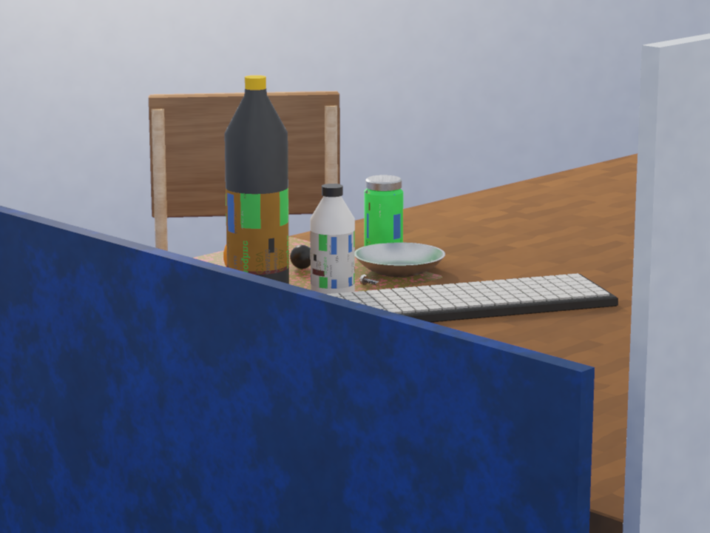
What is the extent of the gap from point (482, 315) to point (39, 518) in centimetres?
64.9

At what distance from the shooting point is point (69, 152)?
18.118ft

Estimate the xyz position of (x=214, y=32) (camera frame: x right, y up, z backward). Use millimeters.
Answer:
(-410, 679, -5479)

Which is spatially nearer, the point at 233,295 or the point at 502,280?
the point at 233,295

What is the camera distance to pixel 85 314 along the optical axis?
7.441 ft

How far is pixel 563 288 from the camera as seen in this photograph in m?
2.645

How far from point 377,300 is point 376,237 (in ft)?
1.044

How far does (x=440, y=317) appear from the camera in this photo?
2.543 meters

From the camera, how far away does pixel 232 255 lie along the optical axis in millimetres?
2638

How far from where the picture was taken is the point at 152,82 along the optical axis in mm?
5496

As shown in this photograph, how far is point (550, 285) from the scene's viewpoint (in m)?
2.660

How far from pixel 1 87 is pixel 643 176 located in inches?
154.67

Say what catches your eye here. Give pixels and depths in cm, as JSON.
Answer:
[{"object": "keyboard", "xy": [488, 297], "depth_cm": 260.0}, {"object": "jar", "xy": [383, 210], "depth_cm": 287.5}]

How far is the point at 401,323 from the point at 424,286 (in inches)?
30.21

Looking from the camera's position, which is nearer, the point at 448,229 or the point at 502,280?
the point at 502,280

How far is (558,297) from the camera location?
102.67 inches

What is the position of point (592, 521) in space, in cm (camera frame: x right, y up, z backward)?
(24.1, -25.8, -190.6)
